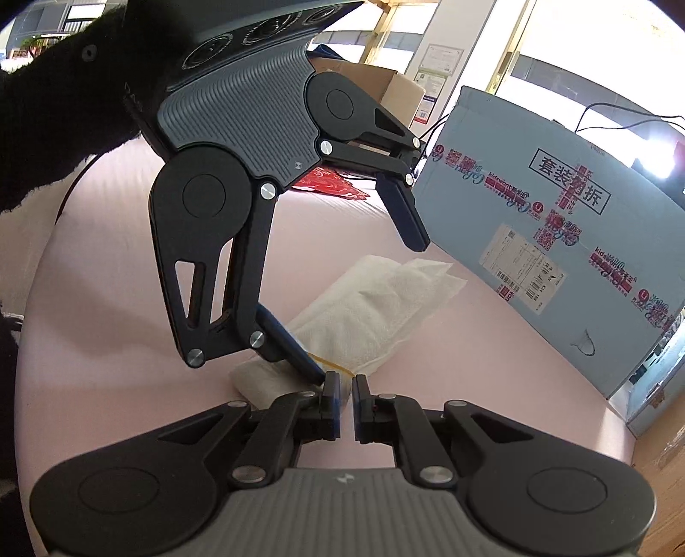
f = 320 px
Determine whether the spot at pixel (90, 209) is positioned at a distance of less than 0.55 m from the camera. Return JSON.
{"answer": true}
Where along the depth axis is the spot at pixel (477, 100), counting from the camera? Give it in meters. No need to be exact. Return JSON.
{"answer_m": 0.42}
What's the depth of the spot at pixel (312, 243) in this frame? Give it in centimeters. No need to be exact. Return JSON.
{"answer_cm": 34}
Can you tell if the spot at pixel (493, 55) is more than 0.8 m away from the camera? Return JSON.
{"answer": true}
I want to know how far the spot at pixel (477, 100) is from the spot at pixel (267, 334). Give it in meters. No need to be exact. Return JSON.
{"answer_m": 0.52}
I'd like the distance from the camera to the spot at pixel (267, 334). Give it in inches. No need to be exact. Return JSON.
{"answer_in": 6}
